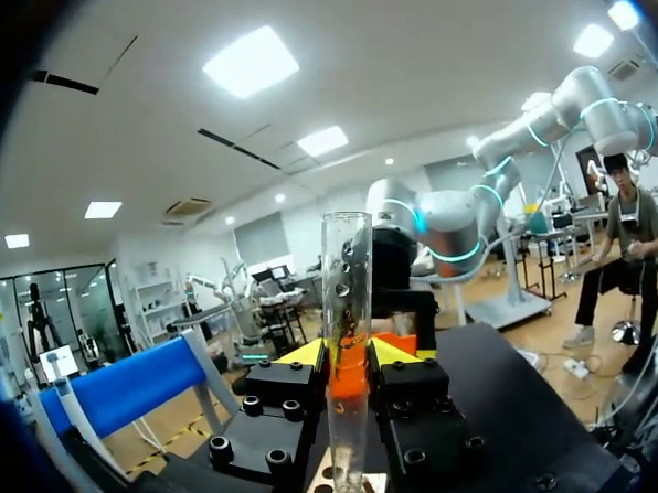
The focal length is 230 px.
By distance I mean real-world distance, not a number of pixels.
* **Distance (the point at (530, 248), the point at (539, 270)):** 1.29 m
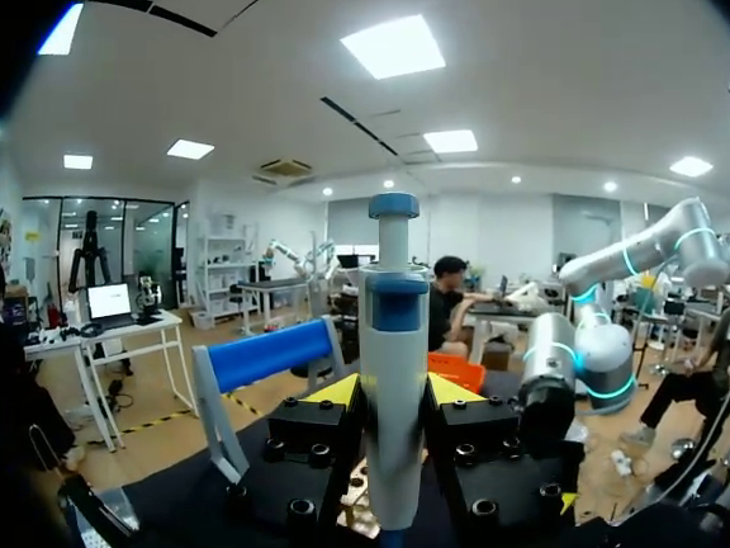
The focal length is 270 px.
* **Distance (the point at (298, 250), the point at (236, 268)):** 1.69 m
